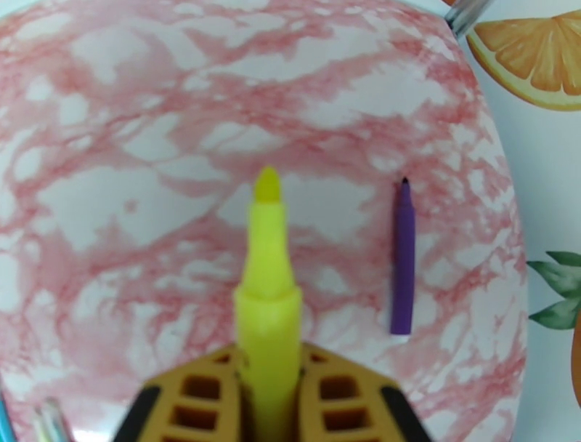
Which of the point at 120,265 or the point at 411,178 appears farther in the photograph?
the point at 411,178

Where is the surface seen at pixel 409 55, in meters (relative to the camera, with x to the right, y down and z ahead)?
(0.145, -0.166, 0.270)

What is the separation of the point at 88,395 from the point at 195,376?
0.155 metres

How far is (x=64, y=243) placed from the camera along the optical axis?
0.165 m

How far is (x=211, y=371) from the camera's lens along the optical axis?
0.220 ft

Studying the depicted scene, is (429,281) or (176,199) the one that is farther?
(429,281)

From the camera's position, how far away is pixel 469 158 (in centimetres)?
25.1

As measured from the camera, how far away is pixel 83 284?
16.2 cm

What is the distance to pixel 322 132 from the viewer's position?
22.1 cm

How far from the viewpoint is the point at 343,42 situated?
0.252m

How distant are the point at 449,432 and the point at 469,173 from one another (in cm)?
25.2

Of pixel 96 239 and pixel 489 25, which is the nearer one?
pixel 96 239

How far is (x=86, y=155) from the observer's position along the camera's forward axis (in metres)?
0.181

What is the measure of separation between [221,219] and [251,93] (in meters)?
0.098

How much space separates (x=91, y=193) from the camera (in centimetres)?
17.7

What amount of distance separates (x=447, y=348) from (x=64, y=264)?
296mm

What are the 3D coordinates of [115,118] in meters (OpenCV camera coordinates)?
(-0.116, -0.067, 0.192)

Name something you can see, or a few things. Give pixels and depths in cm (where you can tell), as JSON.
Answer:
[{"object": "thin purple marker pen", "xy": [402, 258], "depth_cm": 19.7}, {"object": "thin yellow marker pen", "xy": [266, 290]}]
